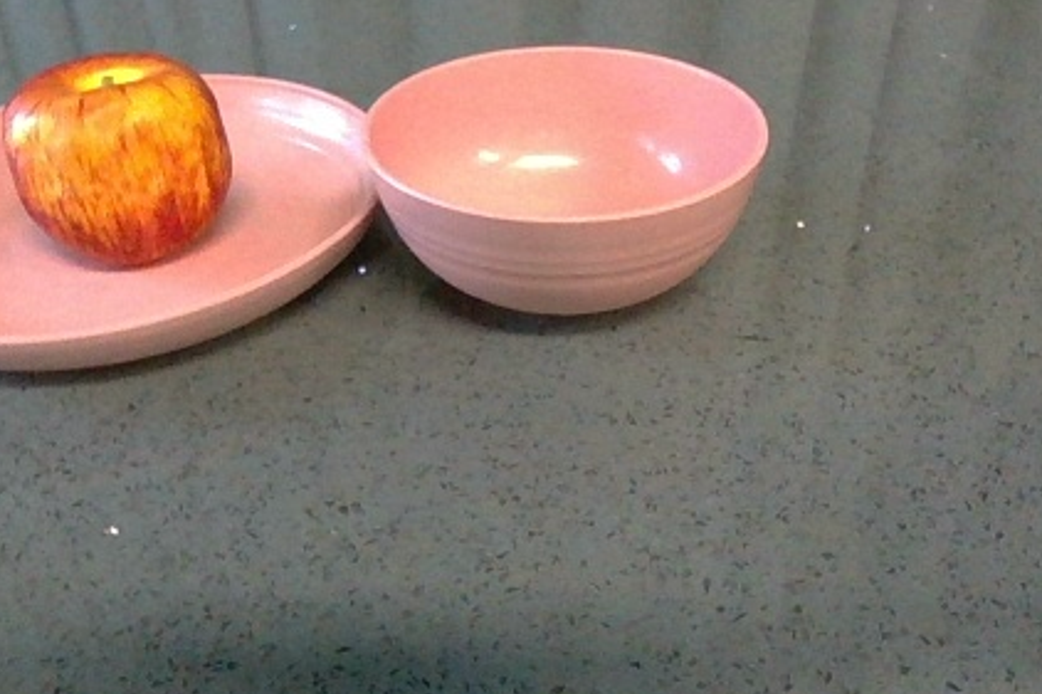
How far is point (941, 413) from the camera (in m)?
0.288
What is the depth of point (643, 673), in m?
0.216
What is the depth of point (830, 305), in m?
0.336
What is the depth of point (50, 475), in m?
0.267
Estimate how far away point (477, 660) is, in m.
0.219
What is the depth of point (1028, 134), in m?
0.446
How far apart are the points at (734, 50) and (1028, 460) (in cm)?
33.3
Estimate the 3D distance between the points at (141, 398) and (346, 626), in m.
0.111
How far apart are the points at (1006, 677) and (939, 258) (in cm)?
18.1
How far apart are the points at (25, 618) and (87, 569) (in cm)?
1.7
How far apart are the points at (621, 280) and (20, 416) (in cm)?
18.3
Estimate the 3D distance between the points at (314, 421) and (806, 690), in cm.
15.3
